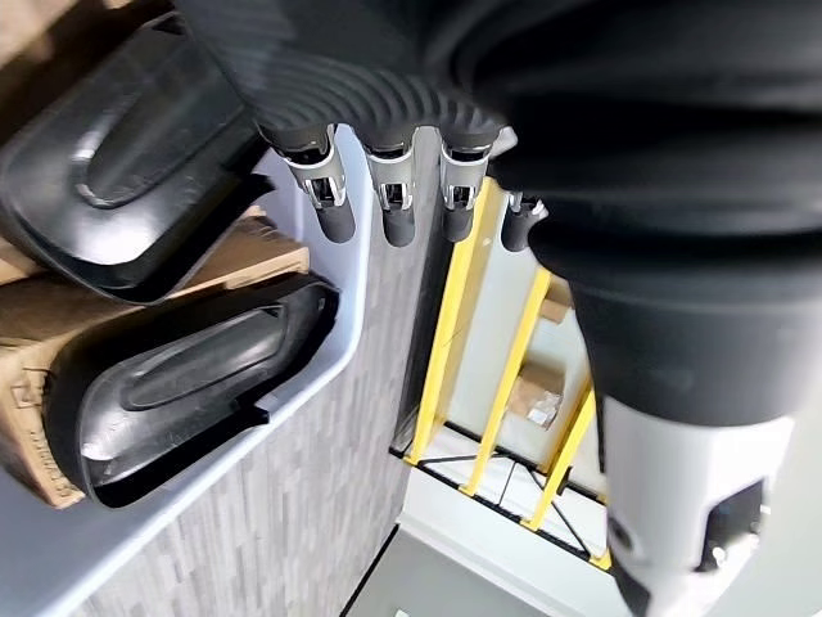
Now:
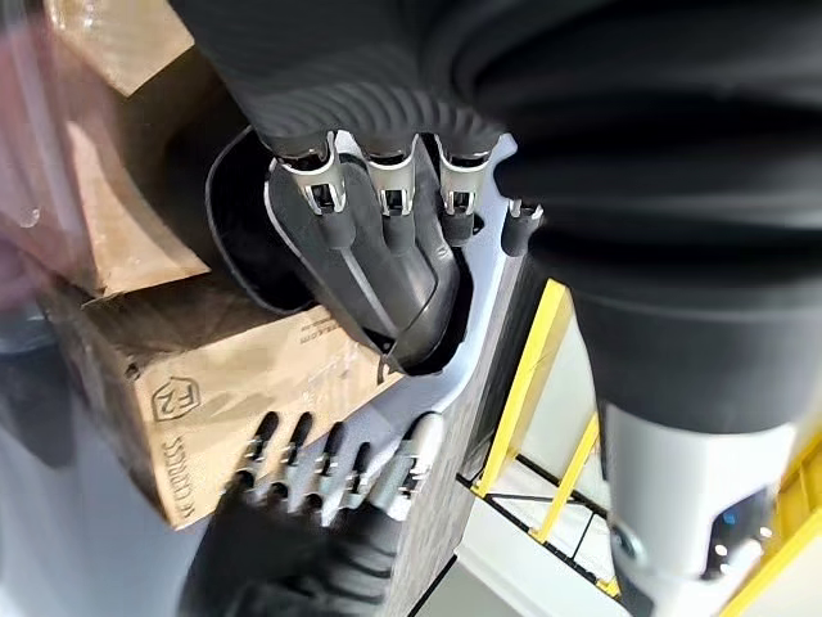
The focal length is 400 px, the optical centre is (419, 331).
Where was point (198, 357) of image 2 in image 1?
[58, 352]
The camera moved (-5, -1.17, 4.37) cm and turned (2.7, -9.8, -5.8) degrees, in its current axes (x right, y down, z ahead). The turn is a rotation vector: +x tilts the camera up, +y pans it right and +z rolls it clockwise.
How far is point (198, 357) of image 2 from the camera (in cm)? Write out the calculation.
Match in image 1: (58, 352)
Lens distortion: small
Corrected for the turn = (58, 352) rotated by (-2.7, 9.8, 5.8) degrees = (165, 338)
Disparity in x = 165 - 198 = -33 px
Pixels from centre = 165 - 419 = -254 px
Depth = (focal length × move right - pixels from centre × move ahead) / disparity = (400 × (-5) - (-254) × 4.37) / (-33) = (-2000 - (-1109.98)) / (-33) = -890.02 / (-33) = 27.0 cm
